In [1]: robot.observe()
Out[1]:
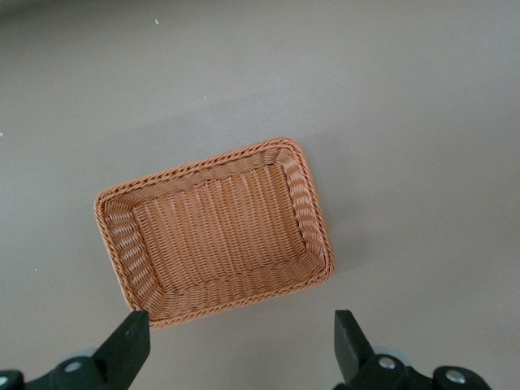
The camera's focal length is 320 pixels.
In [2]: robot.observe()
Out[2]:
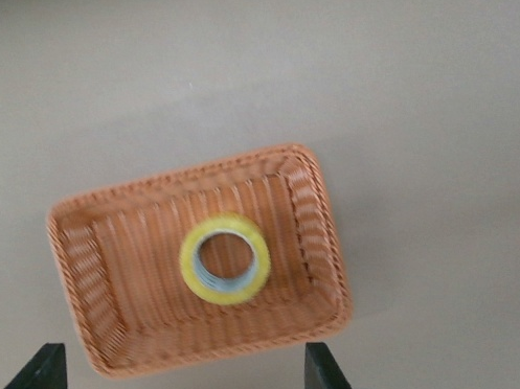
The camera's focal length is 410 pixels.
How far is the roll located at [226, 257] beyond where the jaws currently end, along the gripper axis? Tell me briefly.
About 38.9 cm along the axis.

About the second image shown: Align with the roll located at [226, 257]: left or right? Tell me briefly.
Right, I think.

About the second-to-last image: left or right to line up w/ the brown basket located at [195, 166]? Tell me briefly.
The brown basket located at [195, 166]? left.

